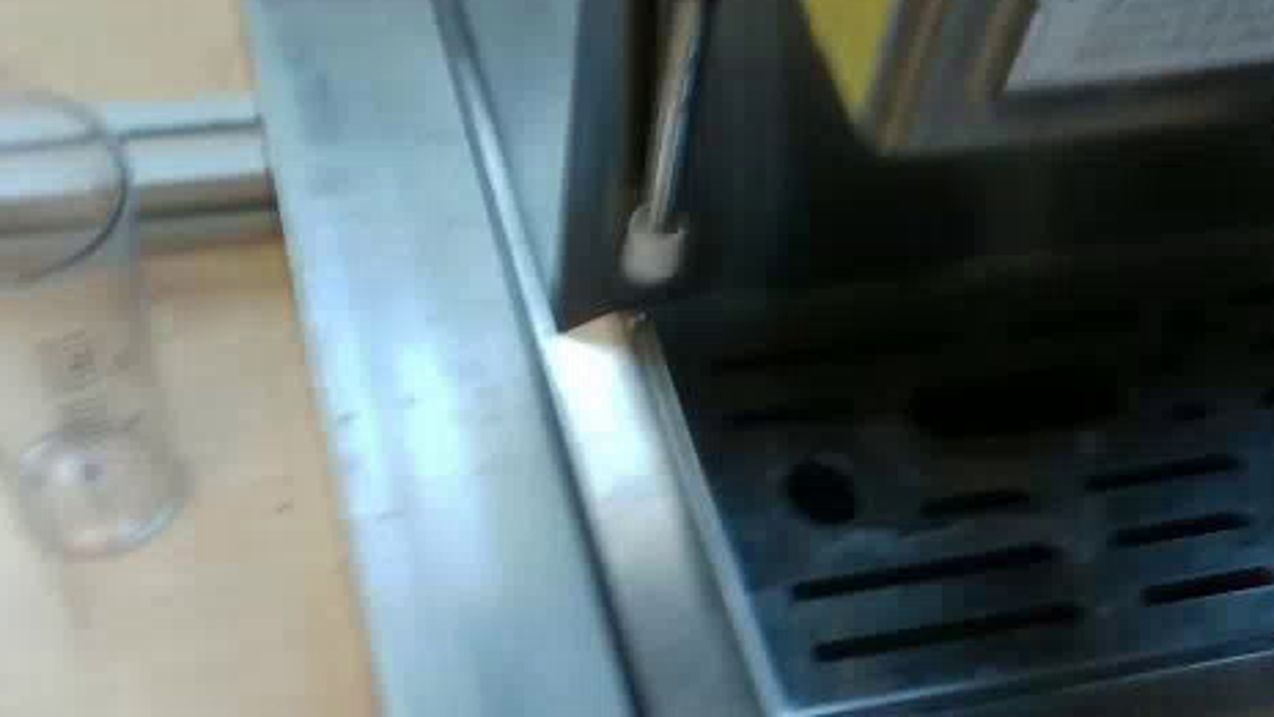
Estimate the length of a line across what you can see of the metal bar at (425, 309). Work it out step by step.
Actual size: about 5.1 cm
Endpoints: (302, 333), (513, 293)
Size in pixels = sqrt((513 - 302)^2 + (333 - 293)^2) = 215 px
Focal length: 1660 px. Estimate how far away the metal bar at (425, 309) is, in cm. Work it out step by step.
Depth = focal length * actual size / size in pixels = 1660 * 5.1 / 215 = 39.4 cm
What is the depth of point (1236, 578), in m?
0.38
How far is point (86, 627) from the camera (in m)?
0.40
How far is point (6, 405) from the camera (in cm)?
35.0
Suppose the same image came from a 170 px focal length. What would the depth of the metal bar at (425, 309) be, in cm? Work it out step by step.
Depth = focal length * actual size / size in pixels = 170 * 5.1 / 215 = 4.0 cm
